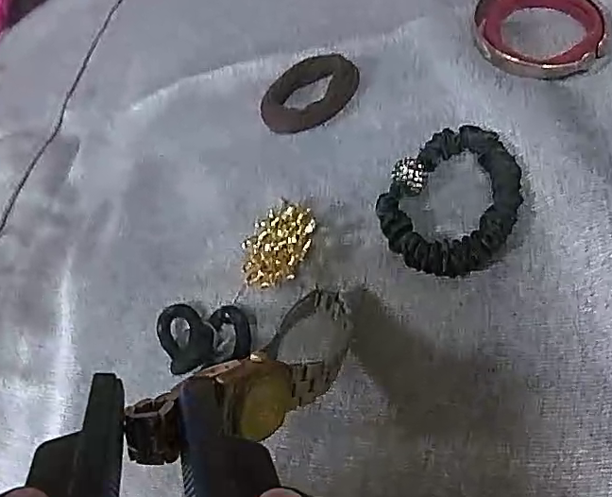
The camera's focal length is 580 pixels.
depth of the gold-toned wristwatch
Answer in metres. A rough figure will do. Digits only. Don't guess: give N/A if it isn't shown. 0.15
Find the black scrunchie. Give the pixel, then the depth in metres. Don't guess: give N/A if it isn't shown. 450,202, 0.21 metres
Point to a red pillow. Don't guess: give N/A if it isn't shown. N/A
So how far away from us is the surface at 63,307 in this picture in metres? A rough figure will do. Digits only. 0.27
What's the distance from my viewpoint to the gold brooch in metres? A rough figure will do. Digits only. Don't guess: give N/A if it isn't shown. 0.22
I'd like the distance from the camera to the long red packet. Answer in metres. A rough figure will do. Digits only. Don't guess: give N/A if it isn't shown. N/A
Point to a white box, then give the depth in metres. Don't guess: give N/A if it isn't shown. N/A
